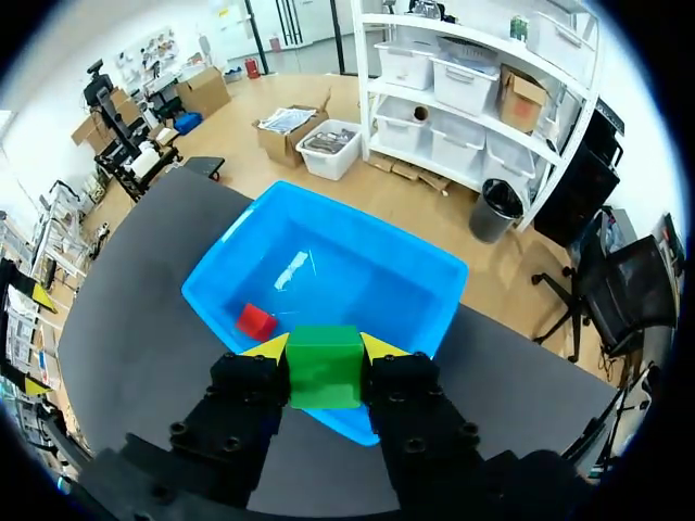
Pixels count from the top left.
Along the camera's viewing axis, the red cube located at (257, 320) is 8in out.
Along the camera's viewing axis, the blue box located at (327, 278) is 10in out.
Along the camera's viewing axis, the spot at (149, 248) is 12in out.
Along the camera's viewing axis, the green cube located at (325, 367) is 4in out.
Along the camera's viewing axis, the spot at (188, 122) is 81in out.
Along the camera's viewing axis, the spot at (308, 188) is 54in out.
